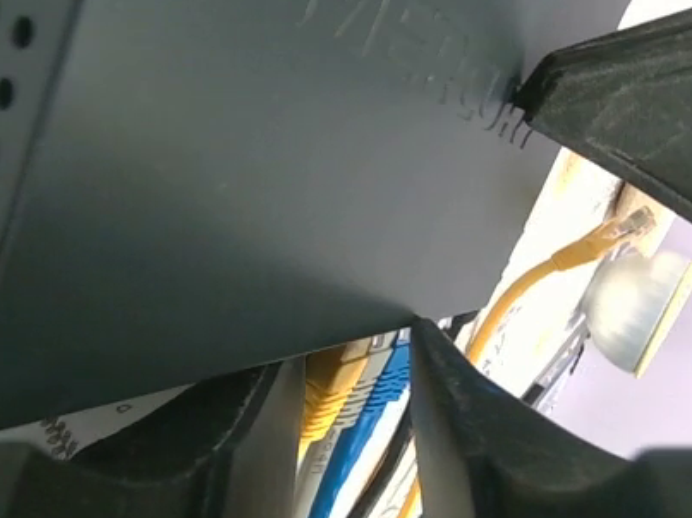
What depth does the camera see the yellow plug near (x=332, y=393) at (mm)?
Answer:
143 mm
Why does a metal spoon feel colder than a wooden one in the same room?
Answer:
Metal conducts heat away from the skin faster than wood does.
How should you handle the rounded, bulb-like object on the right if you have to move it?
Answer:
I should grip it gently and avoid knocking it, as it looks like it could be fragile.
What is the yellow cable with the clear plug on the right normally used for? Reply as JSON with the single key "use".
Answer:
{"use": "connecting devices to a wired network"}
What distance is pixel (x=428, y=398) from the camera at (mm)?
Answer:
101 mm
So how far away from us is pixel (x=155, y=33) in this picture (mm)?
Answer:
56 mm
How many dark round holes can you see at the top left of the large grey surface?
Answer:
I can see two dark round holes there.
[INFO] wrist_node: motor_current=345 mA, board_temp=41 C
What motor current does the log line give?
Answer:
345 mA
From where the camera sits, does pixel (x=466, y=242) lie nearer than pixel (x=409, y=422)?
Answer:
yes
